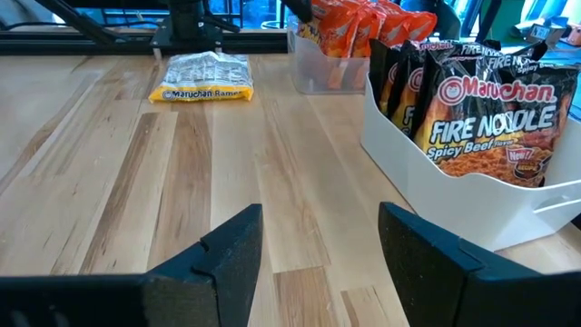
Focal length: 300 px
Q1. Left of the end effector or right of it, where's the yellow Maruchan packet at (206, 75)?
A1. left

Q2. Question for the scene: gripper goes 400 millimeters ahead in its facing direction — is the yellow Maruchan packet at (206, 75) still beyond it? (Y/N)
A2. N.

